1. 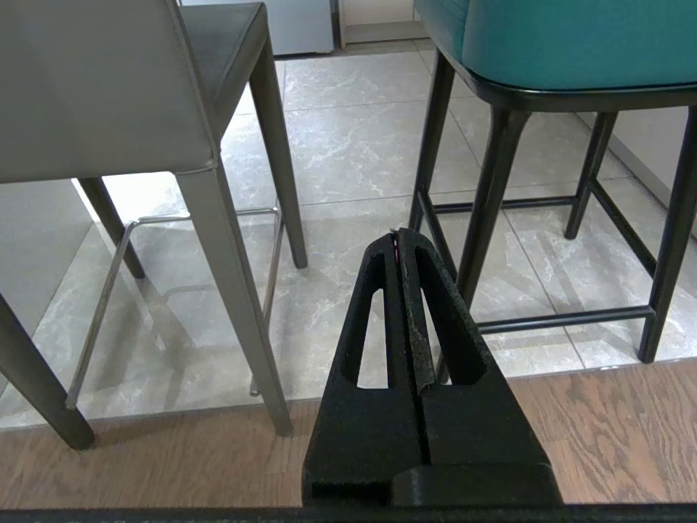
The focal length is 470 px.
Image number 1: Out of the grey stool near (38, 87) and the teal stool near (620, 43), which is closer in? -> The grey stool
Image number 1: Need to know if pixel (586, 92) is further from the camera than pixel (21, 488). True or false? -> False
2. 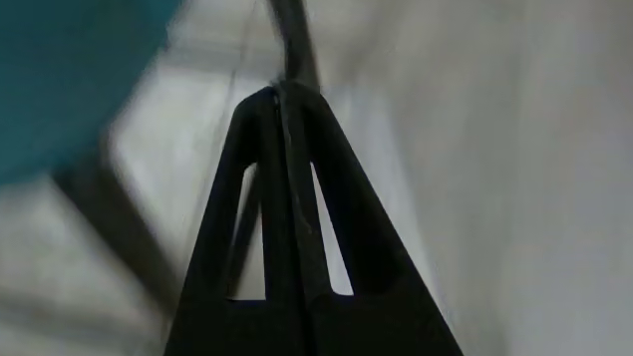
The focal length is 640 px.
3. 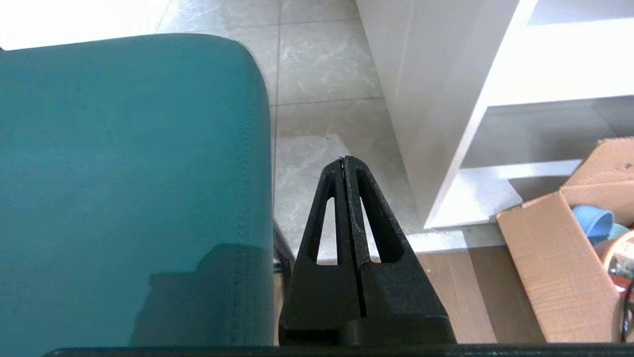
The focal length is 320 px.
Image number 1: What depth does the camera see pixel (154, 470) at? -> 0.781 m
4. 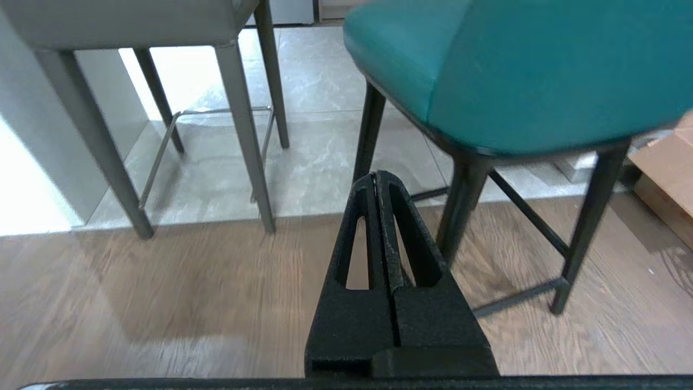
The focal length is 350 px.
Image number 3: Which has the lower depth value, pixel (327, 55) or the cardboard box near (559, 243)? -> The cardboard box near (559, 243)
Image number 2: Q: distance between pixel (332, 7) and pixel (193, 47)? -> 0.215 m
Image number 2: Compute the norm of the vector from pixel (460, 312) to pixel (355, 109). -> 0.290 m
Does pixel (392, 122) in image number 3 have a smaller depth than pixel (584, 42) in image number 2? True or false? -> False
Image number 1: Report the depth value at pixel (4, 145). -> 0.426 m
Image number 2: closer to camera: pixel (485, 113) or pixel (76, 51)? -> Pixel (76, 51)
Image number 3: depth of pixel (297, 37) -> 1.447 m
